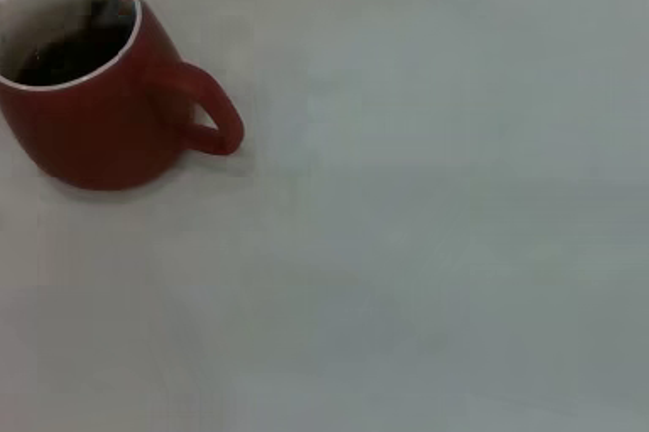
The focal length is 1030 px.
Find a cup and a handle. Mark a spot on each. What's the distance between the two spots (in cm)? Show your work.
Cup: at (107, 130), depth: about 53.8 cm
Handle: at (183, 80), depth: about 53.0 cm
Gap in the image plane: about 4.8 cm
Depth gap = 53.8 - 53.0 = 0.8 cm
Distance = sqrt(gap in the image plane^2 + depth gap^2) = sqrt(4.8^2 + 0.8^2) = 4.9 cm
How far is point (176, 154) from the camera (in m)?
0.584
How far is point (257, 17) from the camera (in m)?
0.636
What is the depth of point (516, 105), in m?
0.603
